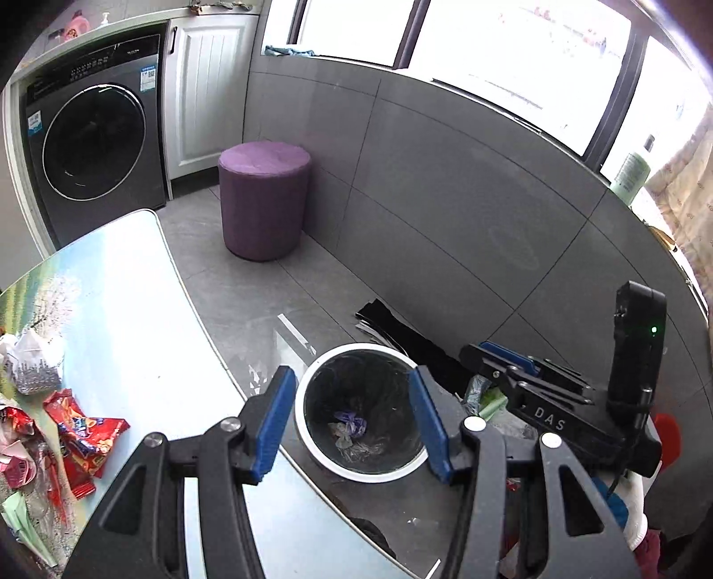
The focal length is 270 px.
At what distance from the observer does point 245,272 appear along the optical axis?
89.7 centimetres

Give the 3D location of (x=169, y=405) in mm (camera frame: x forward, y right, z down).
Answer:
(176, -152, 87)

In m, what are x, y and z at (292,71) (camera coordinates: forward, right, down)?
(0.712, -0.218, -0.829)

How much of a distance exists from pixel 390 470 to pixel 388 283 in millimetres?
617

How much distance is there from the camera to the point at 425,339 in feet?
2.839

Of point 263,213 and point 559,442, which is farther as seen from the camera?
point 263,213

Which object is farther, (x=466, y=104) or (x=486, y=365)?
(x=466, y=104)

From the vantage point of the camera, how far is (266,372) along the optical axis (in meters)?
0.694

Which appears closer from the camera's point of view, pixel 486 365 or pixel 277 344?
pixel 486 365

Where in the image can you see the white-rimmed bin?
(363, 472)

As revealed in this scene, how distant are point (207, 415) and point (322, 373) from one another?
0.959ft

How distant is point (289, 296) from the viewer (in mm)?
875

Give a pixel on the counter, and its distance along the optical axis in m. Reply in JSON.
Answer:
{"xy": [134, 312], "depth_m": 0.216}

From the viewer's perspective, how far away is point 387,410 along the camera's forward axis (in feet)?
1.804

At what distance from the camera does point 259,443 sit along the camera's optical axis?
2.86 inches

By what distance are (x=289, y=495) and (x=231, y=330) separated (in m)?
0.663

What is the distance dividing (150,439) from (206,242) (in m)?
1.050

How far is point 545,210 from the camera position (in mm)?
451

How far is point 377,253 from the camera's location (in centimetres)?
87.2

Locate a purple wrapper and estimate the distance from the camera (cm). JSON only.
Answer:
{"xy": [350, 421], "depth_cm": 57.7}
